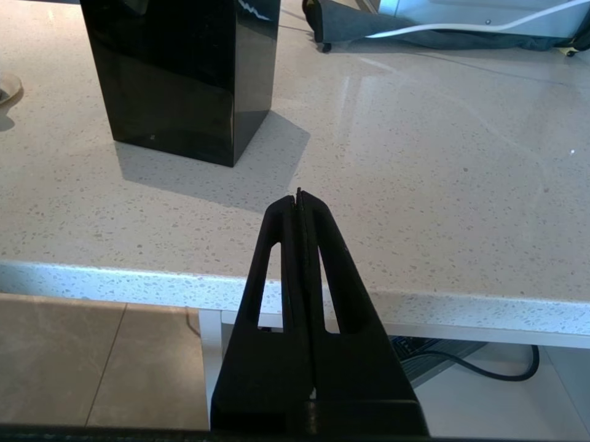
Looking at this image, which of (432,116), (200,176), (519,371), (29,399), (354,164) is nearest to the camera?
(200,176)

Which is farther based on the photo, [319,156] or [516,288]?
[319,156]

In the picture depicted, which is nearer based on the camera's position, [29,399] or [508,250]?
[508,250]

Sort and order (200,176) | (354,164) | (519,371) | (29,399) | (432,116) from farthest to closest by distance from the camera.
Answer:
(519,371) → (29,399) → (432,116) → (354,164) → (200,176)

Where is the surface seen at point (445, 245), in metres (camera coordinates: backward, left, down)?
(-0.339, -0.124, 0.020)

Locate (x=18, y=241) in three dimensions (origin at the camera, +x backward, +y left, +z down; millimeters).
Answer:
(-283, 207, 15)

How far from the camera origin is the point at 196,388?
3.599ft

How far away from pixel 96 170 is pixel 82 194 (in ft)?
0.11

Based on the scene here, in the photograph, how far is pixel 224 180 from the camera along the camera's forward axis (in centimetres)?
36.1

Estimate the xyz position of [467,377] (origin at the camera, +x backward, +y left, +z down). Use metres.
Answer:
(-1.126, -0.471, 0.431)

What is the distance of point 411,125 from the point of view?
477 millimetres

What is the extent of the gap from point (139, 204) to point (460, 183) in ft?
1.00

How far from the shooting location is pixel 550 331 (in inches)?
13.09

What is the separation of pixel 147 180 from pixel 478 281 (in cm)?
28.6

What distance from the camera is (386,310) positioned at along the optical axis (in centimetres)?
31.2

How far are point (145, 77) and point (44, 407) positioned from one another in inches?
42.37

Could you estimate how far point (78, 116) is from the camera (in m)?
0.41

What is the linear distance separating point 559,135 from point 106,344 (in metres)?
1.19

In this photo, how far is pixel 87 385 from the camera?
106.5 centimetres

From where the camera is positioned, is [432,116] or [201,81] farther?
[432,116]

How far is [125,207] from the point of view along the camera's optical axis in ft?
1.06

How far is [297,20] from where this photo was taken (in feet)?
2.25

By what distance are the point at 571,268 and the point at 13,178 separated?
1.563 feet
